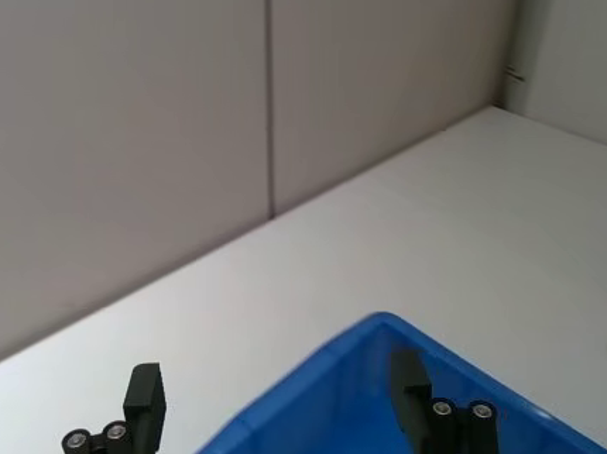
- the point at (x=253, y=305) z distance from camera (mm): 487
- camera range to the point at (x=531, y=347) (mm): 463
- distance camera to the point at (x=117, y=55) (mm): 384
- the point at (x=43, y=178)-to-point at (x=606, y=169) depth gap (mm): 299
- the point at (x=500, y=21) depth (from camera) (mm): 749
- the point at (x=531, y=347) ↔ the point at (x=117, y=55) distance (mm): 390
- depth at the point at (x=377, y=436) (mm): 388
